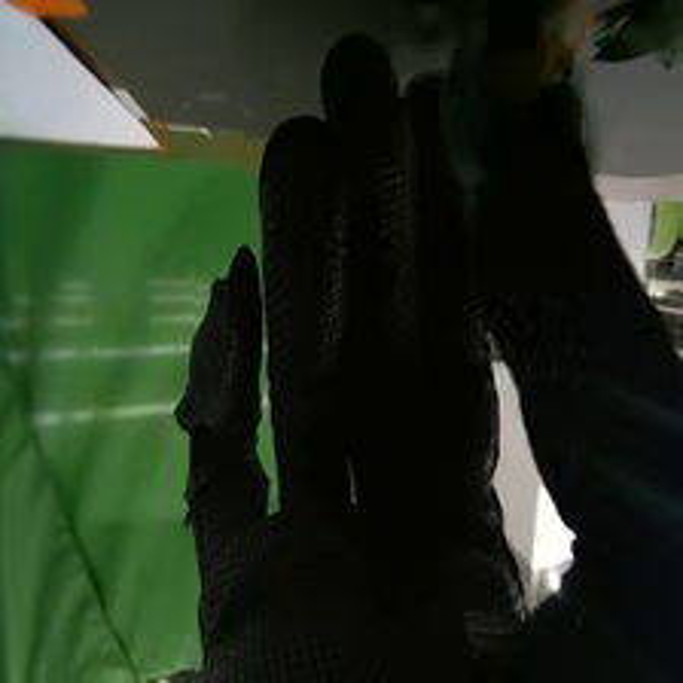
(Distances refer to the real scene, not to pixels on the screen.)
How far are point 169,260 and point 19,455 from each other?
54.4 cm

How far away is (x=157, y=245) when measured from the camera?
1.136 metres

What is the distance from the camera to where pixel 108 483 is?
114.9cm

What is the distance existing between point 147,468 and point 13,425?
0.367 meters

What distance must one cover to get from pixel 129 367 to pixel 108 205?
0.298m

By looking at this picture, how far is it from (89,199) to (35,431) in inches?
17.16

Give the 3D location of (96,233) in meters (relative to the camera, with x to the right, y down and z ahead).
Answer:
(-0.779, -0.186, 1.069)

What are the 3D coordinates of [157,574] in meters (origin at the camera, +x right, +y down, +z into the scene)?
(-0.683, 0.483, 1.243)

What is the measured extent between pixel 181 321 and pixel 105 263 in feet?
0.798

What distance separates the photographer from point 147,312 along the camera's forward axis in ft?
3.755

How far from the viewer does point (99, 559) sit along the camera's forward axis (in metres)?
1.175

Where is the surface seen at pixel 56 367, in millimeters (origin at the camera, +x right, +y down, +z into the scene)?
(-894, 50, 1058)

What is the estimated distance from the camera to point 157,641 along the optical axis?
127.2 cm

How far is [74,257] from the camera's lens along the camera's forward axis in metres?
1.053

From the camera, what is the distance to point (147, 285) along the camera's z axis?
1.138 meters

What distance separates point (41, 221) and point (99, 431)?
395 mm

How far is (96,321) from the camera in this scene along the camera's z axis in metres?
1.091

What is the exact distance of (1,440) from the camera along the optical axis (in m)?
1.023
